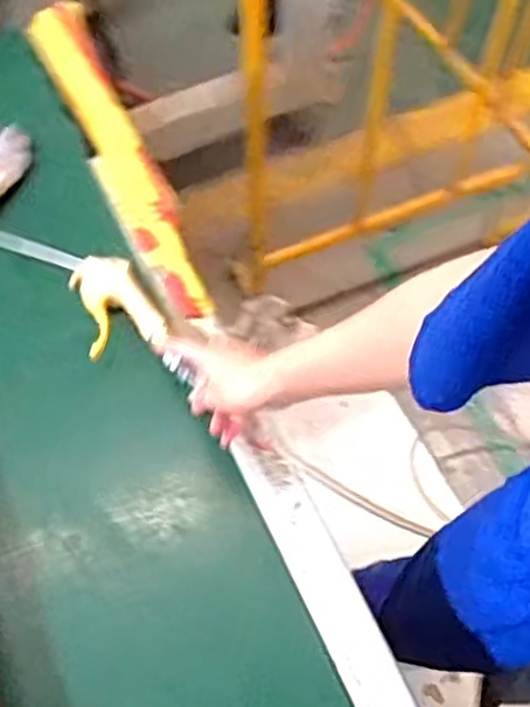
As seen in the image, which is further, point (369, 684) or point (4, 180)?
point (4, 180)

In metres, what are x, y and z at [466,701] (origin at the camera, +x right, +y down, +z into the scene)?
(0.332, 0.576, 1.149)

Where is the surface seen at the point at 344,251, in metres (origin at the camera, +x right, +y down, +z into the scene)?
(0.185, -0.230, 1.874)

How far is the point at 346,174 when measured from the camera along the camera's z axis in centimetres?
195.8

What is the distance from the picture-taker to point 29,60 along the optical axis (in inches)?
40.11

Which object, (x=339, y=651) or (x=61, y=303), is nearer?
(x=339, y=651)

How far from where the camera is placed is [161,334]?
68.8 centimetres

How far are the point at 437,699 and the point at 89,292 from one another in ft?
2.90

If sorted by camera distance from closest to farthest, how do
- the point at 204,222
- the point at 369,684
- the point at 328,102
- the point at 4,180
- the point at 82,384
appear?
the point at 369,684 < the point at 82,384 < the point at 4,180 < the point at 204,222 < the point at 328,102

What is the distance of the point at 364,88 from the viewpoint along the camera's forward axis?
2117mm

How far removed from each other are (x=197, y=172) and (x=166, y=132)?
12.7 centimetres

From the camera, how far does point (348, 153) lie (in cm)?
199.6

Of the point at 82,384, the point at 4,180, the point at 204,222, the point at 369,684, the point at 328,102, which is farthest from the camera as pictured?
the point at 328,102

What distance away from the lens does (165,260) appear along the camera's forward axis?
0.80 meters

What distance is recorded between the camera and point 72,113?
37.18 inches

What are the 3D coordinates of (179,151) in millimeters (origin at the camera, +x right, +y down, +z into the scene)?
(-232, -502, 2014)

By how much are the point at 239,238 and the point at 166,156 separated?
0.38 meters

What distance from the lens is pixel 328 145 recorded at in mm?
2083

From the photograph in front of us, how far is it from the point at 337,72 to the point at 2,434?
1653mm

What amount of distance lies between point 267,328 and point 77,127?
877 mm

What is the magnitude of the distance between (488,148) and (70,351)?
4.901 ft

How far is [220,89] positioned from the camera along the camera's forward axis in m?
1.95

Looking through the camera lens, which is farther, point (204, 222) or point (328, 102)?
point (328, 102)
